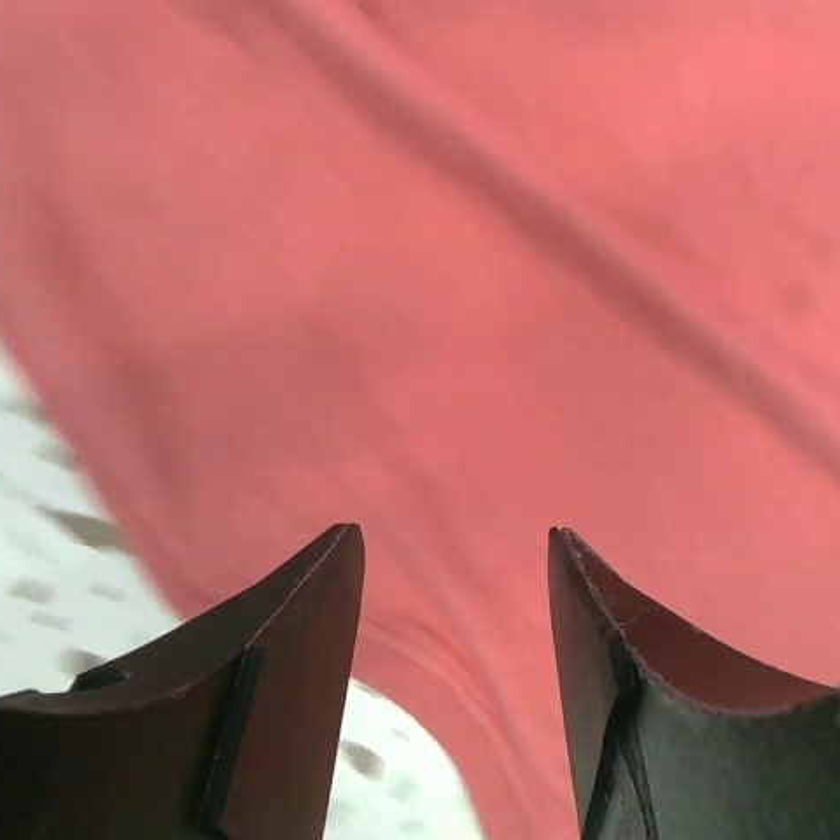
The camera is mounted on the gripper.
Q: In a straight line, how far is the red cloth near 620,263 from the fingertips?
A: 136 millimetres.
